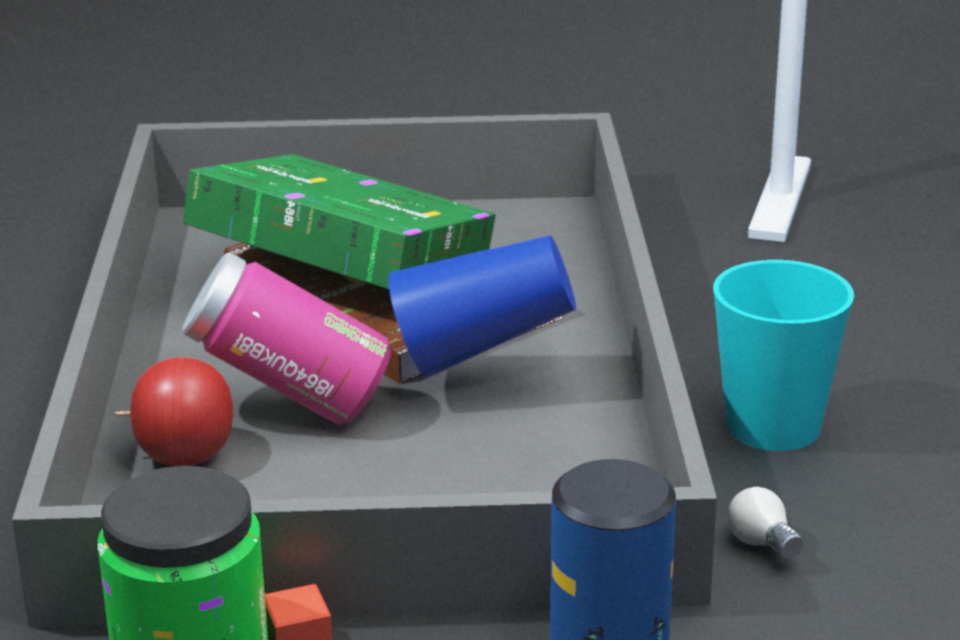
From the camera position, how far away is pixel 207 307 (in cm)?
123.6

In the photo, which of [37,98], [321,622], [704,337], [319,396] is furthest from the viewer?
[37,98]

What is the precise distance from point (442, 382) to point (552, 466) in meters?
0.136

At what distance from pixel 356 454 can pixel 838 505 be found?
1.043 ft

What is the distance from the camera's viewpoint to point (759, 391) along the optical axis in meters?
1.243

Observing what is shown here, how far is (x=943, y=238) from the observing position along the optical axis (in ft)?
5.113

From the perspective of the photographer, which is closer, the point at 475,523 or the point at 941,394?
the point at 475,523

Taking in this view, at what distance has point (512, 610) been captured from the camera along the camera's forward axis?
111.0 centimetres

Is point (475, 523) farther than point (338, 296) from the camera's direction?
No

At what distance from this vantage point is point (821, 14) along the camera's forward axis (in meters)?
2.068

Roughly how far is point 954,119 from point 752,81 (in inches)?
8.16

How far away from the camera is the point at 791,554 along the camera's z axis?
44.78 inches

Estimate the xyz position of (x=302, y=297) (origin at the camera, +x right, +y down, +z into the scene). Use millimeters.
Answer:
(-119, -15, 1262)

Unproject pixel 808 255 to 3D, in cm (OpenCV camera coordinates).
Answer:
(26.7, -5.2, 153.2)

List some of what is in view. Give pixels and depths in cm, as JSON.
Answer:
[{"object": "bulb", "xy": [763, 522], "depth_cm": 114.5}]

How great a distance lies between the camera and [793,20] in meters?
1.537

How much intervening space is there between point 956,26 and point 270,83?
29.08 inches

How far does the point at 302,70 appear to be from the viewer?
1.926m
